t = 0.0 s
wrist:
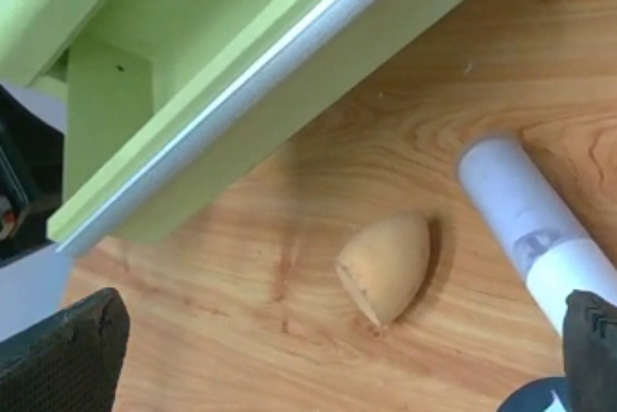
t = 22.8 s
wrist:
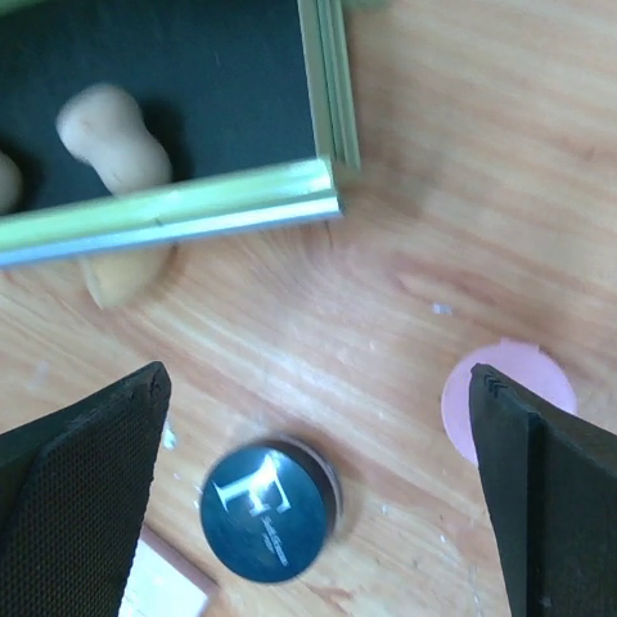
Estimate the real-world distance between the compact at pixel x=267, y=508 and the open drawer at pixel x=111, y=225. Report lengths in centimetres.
approx. 14.0 cm
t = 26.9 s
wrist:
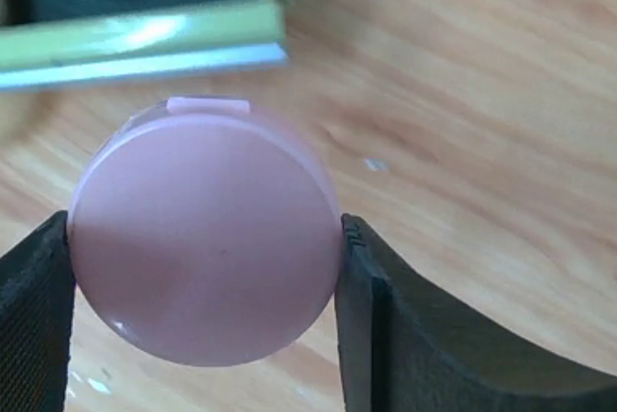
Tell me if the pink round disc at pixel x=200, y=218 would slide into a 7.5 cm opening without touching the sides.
yes
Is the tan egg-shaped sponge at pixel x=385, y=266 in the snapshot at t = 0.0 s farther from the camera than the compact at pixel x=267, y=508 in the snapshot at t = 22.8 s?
yes
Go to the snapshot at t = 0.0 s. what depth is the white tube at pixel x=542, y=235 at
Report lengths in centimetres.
approx. 29.3 cm
